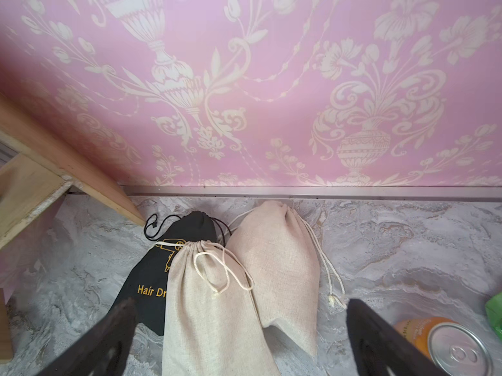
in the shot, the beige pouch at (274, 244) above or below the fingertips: above
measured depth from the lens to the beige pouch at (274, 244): 15.2 inches
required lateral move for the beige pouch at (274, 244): right
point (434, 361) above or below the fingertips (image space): below
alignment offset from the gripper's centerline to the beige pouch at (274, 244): right: 2.5 inches, then down: 6.5 inches
